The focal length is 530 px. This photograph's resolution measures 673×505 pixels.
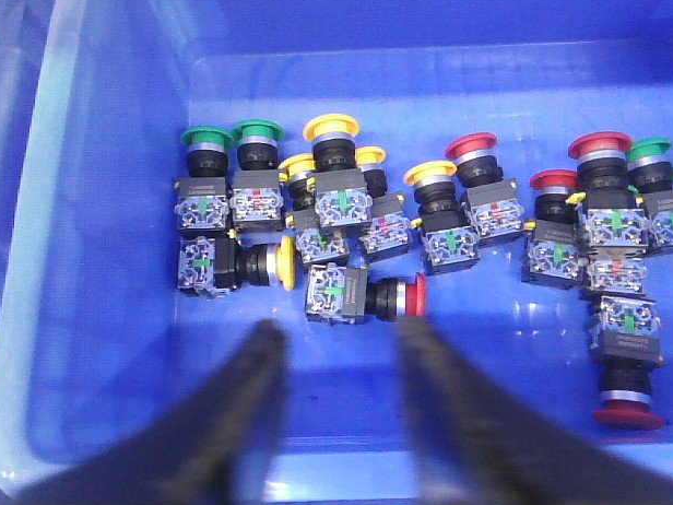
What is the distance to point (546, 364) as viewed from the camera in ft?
1.173

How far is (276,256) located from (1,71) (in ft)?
0.590

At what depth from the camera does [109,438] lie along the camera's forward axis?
270 mm

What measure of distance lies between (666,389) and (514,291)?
0.362 ft

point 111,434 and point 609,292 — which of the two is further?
point 609,292

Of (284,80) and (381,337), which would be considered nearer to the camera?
(381,337)

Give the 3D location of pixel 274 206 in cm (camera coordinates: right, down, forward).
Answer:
(-4.2, -3.2, 36.4)

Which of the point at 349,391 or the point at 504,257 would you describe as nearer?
the point at 349,391

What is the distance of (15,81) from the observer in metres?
0.274

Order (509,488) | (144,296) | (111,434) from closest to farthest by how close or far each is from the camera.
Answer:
(509,488) < (111,434) < (144,296)

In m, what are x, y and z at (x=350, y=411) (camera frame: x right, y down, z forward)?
(0.009, 0.103, 0.354)

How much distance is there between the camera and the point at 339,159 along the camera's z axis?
1.138 ft

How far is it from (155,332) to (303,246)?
10.6 centimetres

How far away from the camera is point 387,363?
1.184 feet

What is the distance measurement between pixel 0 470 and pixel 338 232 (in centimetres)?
21.3

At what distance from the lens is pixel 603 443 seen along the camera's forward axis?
22.5cm

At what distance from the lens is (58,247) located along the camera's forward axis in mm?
231

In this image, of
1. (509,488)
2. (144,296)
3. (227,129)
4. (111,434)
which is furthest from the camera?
(227,129)

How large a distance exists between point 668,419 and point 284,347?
0.325 metres

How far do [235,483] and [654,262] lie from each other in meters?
0.379

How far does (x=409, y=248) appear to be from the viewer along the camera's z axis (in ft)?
1.230

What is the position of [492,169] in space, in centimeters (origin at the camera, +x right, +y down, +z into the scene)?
(10.9, -5.8, 37.3)

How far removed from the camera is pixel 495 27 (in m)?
0.412
